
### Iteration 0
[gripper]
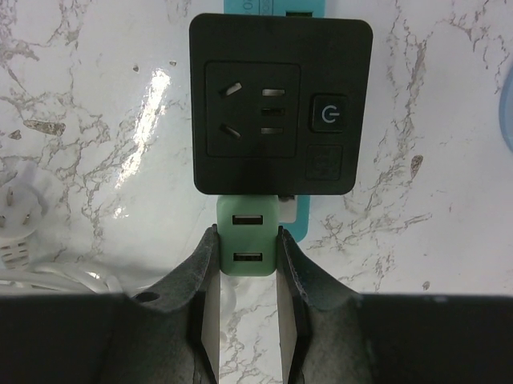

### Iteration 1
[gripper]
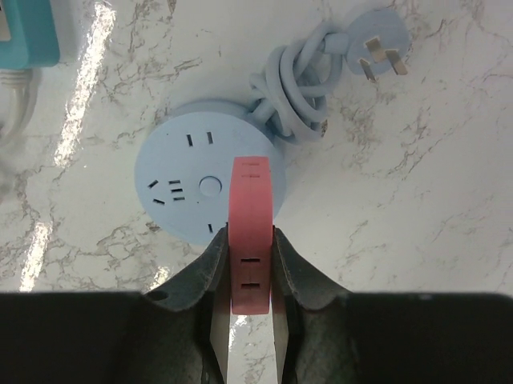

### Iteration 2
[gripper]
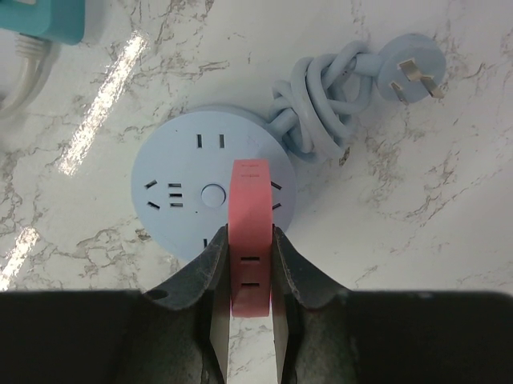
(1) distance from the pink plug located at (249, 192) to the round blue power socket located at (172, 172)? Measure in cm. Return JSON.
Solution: {"value_cm": 7.6}
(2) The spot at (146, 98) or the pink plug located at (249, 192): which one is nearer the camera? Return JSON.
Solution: {"value": "pink plug located at (249, 192)"}
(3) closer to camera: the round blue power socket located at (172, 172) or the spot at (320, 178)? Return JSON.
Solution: {"value": "round blue power socket located at (172, 172)"}
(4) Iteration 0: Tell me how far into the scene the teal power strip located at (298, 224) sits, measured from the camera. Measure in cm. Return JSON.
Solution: {"value_cm": 17.8}
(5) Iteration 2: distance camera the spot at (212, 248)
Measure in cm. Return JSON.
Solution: {"value_cm": 11.6}
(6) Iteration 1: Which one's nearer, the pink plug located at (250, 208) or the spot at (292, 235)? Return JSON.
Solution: {"value": "pink plug located at (250, 208)"}
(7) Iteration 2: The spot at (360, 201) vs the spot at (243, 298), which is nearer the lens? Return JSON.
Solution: {"value": "spot at (243, 298)"}
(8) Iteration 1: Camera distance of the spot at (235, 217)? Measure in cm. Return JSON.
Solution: {"value_cm": 11.8}
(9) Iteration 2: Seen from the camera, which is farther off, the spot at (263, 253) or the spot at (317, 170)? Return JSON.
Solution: {"value": "spot at (317, 170)"}
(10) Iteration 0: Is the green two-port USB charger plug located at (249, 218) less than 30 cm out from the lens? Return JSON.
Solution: {"value": true}
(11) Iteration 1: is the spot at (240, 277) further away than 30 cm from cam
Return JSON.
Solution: {"value": false}
